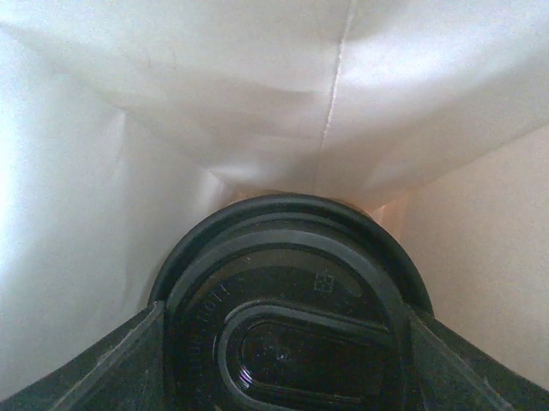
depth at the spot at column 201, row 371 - 3.6 in
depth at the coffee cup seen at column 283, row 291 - 3.6 in
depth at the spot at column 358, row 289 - 3.5 in
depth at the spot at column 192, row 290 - 3.6 in
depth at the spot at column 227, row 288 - 3.6 in
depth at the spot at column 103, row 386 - 2.4 in
